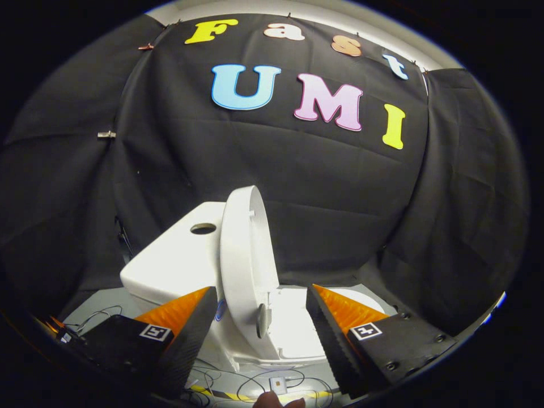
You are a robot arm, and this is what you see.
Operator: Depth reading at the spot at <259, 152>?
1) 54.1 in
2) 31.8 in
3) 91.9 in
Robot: 2
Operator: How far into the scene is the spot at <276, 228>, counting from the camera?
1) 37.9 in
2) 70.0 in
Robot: 1
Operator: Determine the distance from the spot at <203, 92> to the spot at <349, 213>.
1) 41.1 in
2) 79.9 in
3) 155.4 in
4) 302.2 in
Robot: 1
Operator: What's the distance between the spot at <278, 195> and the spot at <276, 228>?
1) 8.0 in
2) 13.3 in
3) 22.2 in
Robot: 1
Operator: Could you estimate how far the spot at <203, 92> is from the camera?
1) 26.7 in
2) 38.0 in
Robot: 1
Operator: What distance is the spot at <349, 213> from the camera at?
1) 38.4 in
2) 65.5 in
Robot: 1
